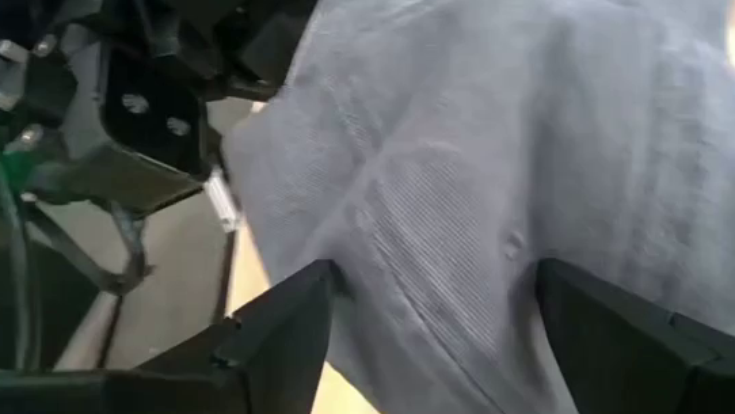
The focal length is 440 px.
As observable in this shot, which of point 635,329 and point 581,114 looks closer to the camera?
point 635,329

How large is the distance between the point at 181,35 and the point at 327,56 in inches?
2.92

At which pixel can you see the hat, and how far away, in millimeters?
(528, 133), 100 millimeters

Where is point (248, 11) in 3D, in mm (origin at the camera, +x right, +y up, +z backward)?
(-45, 74, -168)

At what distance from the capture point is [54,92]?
0.153 metres

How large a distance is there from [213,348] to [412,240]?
1.94 inches

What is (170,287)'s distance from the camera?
7.304 feet

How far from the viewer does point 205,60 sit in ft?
0.572

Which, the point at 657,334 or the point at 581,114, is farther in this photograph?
the point at 581,114

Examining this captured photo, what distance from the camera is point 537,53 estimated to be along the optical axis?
0.101 m

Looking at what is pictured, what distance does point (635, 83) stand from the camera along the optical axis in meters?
0.097

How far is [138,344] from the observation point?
83.66 inches

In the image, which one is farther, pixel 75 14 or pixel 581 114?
pixel 75 14

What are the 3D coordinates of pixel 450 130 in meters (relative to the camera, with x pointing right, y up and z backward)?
(0.020, 0.018, -0.103)

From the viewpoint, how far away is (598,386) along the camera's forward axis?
3.06 inches

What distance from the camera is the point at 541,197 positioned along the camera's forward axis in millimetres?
101

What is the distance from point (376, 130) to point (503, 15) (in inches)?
1.68

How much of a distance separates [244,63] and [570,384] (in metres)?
0.165
